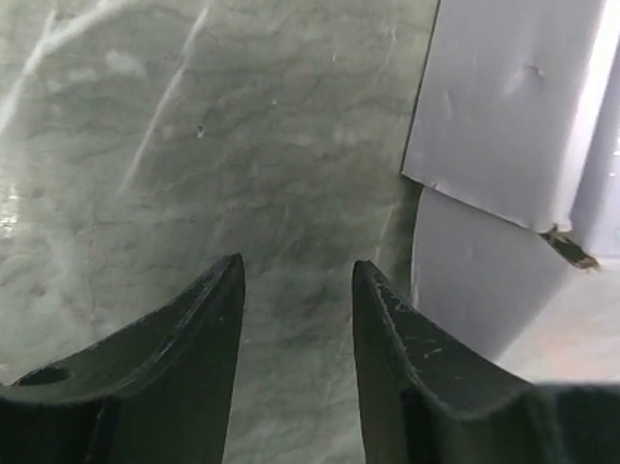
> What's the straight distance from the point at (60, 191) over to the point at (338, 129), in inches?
~2.8 in
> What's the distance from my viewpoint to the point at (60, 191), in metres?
~0.139 m
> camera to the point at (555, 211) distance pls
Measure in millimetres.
~115 mm
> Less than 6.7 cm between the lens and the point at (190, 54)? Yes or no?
no
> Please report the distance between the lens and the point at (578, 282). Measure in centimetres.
~11.7 cm
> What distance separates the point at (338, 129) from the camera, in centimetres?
~15.9 cm
